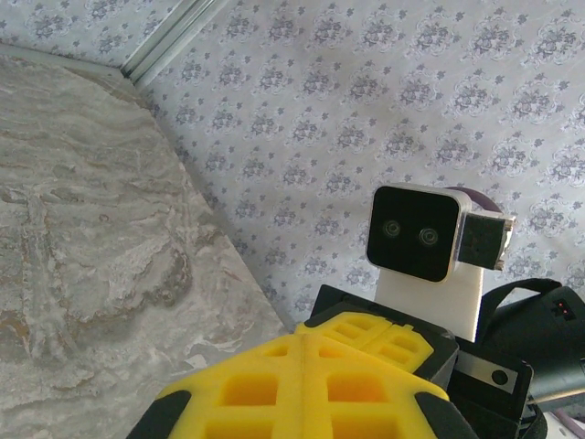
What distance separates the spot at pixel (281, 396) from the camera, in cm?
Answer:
Around 6.3 centimetres.
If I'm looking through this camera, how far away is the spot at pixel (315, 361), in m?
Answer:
0.075 metres or so.
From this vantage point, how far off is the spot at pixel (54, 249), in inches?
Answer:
Depth: 16.2 inches.
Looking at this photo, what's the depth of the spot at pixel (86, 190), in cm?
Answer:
Roughly 48.4 centimetres from the viewpoint.
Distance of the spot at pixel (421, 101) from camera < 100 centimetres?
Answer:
Yep.
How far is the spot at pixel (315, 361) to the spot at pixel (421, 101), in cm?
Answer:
Just about 58.6 centimetres.
